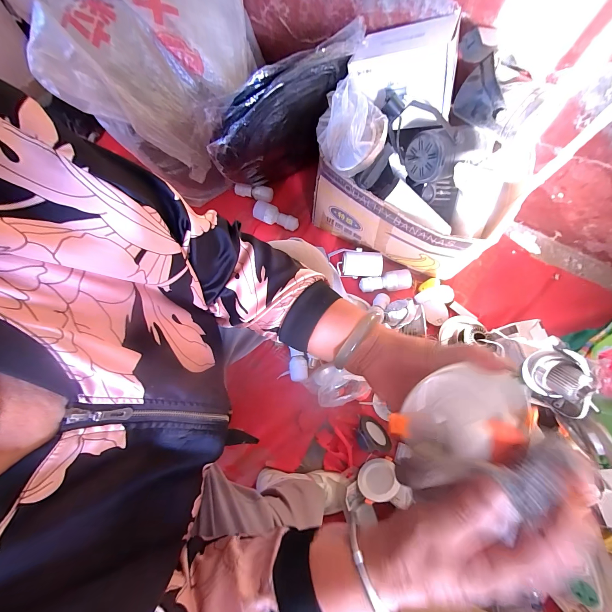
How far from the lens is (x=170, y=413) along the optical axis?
0.242 meters

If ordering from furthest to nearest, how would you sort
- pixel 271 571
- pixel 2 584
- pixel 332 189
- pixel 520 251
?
pixel 520 251
pixel 332 189
pixel 271 571
pixel 2 584

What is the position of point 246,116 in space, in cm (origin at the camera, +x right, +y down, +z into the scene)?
(-12.6, -39.7, 59.5)

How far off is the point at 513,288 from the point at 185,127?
1.023 meters

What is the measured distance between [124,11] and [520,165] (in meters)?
0.907

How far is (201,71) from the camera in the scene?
0.691 meters

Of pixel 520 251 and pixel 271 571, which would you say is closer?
pixel 271 571

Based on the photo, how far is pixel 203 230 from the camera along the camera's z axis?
0.889ft

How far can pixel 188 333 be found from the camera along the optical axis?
0.287 meters

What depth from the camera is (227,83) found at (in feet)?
2.362

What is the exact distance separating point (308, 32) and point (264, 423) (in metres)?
1.052

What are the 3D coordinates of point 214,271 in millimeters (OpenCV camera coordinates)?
(-97, -36, 302)

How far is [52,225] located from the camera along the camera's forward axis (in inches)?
6.43

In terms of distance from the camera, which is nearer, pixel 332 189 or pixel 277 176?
pixel 332 189

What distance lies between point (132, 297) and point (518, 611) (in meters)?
0.849

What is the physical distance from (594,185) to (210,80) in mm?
969

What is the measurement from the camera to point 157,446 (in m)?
0.234

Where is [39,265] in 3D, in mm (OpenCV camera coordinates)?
(-154, -23, 164)

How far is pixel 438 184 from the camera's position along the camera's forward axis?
0.678 metres

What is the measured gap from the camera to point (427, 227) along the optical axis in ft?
2.016

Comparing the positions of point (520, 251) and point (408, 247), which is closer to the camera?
point (408, 247)

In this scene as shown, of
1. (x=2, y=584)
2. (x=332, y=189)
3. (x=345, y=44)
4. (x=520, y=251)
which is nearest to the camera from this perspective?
(x=2, y=584)

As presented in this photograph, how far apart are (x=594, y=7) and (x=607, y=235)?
1.859 ft
